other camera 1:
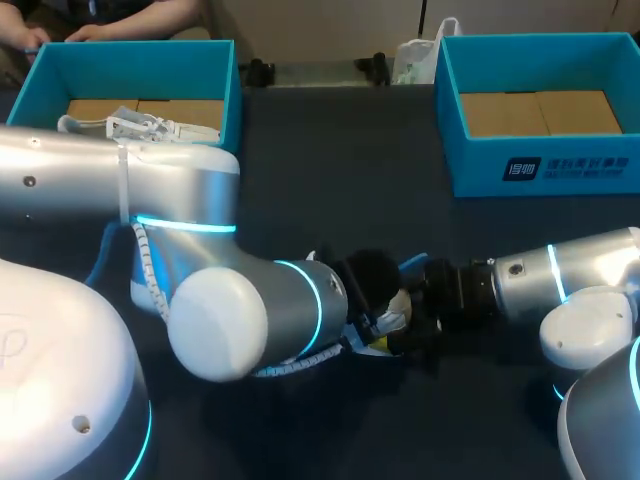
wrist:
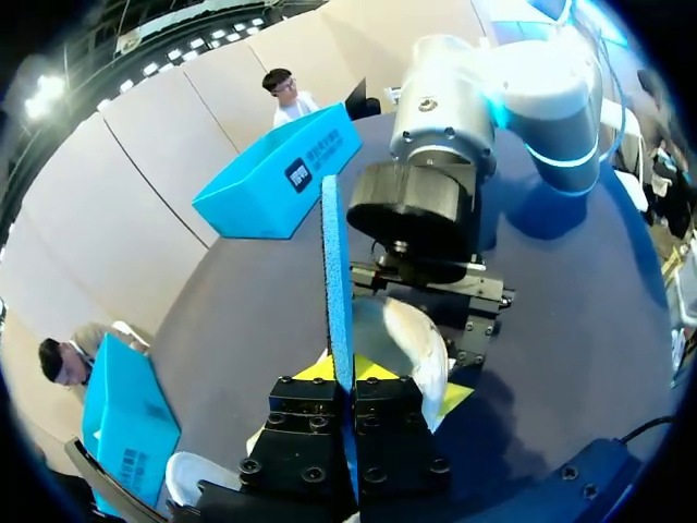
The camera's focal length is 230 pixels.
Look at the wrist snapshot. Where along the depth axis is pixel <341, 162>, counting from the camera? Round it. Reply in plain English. Depth: 51 cm.
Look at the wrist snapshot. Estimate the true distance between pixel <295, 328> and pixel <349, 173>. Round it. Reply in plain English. 36 cm
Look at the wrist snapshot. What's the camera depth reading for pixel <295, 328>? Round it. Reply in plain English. Pixel <295, 328> sits about 28 cm away.
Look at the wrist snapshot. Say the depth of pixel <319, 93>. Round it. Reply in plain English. Approximately 192 cm.
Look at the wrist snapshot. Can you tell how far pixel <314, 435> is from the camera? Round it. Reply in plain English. Somewhere near 6 cm.
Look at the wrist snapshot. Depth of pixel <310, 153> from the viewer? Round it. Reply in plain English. It's 43 cm away.
